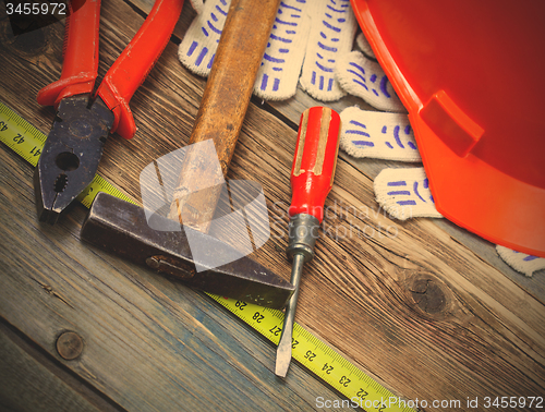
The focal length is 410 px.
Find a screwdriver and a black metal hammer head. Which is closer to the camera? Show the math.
Screwdriver: pixel (307, 205), depth: about 20.4 cm
Black metal hammer head: pixel (179, 254), depth: about 17.0 cm
Comparison: 17.0 < 20.4
Closer to the camera: black metal hammer head
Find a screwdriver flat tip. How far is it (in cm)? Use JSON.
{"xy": [289, 320], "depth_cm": 18.6}
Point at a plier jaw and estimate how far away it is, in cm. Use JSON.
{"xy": [71, 154], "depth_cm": 17.7}
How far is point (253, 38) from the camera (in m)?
0.217
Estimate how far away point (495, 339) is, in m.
0.218
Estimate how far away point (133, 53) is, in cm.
20.0
